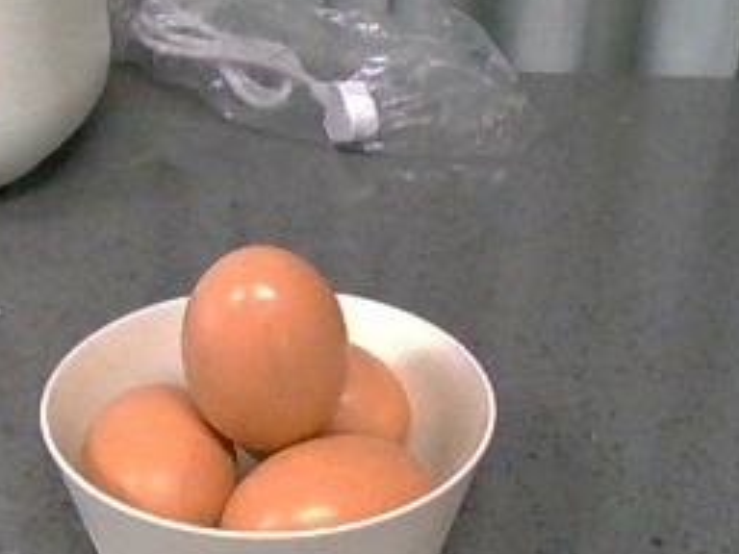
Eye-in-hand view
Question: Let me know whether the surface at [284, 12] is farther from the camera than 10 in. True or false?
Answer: true

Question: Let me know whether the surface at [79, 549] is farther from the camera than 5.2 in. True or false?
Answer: true

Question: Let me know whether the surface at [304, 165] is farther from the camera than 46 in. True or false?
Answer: false

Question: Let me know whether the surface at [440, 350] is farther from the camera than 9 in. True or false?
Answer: true

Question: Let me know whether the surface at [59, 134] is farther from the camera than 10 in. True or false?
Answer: true

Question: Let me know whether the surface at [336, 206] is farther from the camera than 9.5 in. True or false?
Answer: true

